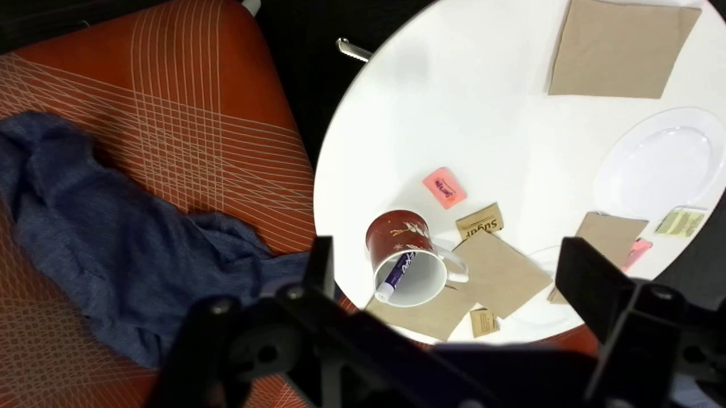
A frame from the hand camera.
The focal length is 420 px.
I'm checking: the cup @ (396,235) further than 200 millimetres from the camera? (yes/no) Yes
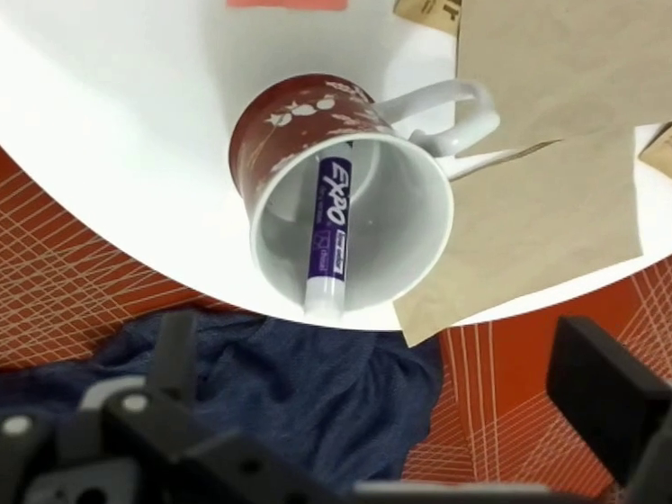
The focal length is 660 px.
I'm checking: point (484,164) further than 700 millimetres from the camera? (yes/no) No
